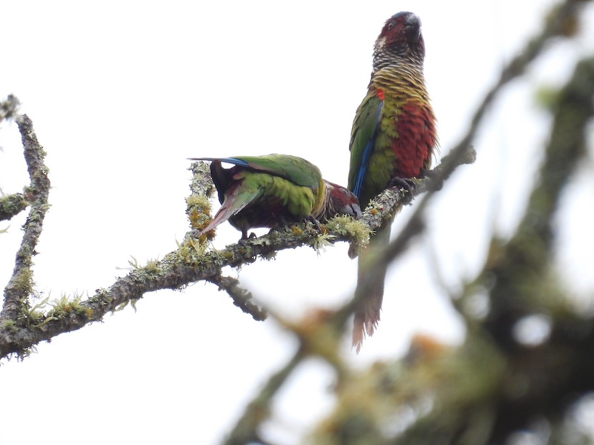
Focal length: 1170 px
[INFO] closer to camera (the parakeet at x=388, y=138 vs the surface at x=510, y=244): the surface at x=510, y=244
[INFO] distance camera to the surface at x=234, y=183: 70 centimeters
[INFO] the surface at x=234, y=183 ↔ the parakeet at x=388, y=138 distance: 16 centimeters
